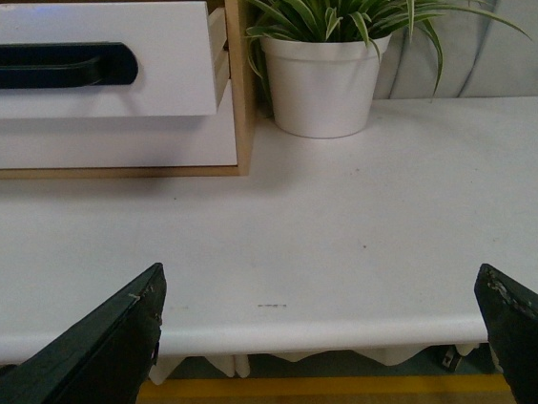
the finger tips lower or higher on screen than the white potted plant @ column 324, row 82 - lower
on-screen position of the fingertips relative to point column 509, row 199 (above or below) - below
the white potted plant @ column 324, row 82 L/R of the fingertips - right
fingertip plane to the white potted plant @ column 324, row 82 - 408 mm
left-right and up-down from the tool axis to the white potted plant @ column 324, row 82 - right: 45 mm, then down: 57 mm
